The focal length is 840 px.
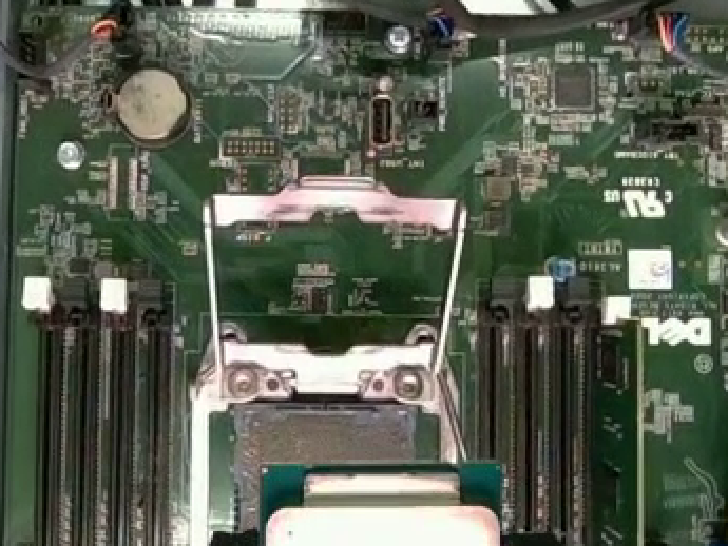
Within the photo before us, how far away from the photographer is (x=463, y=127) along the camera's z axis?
0.802ft

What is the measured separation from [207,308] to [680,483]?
14.6 centimetres

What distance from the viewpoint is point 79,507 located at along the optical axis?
0.763ft

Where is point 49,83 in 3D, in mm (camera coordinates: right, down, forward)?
(-91, -55, 236)

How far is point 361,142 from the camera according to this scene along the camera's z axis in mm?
242

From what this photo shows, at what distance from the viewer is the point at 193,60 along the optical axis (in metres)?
0.239

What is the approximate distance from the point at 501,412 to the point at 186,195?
0.109 meters

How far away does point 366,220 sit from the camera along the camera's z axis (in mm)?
236

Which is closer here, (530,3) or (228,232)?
(228,232)

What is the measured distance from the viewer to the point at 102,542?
0.233m

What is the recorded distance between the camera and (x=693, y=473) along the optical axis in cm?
24.7

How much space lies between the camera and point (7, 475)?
232 mm

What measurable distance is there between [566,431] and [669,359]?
0.125 ft

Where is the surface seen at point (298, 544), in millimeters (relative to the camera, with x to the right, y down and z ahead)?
(-11, 47, 146)

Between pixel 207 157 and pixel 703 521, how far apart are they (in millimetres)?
178

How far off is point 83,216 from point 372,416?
100mm

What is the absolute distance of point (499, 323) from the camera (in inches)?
9.38

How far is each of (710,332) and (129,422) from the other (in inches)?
6.67

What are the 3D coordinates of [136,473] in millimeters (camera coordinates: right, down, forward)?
(-64, 56, 235)

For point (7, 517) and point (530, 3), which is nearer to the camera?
point (7, 517)

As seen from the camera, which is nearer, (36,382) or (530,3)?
(36,382)
